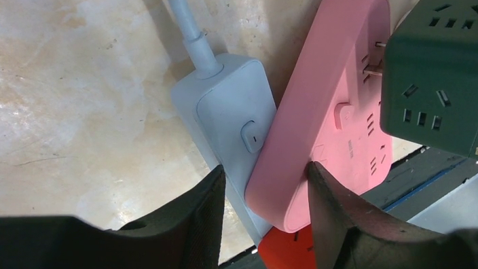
### With pixel x growing to the right, is the x of the pink socket block at pixel column 326, row 131 minus the x of the white plug positive or negative? Return JSON.
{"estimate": "positive"}

### To guard the pink socket block at pixel column 326, row 131 against a sideways collision with the white plug, on which side of the pink socket block at pixel column 326, row 131 should a bumper go, left or right? Return JSON.
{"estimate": "left"}

